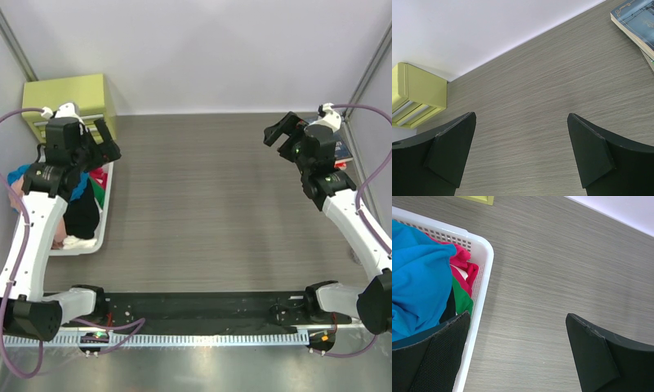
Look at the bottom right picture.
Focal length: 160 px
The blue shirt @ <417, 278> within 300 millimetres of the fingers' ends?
yes
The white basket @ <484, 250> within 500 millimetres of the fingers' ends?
yes
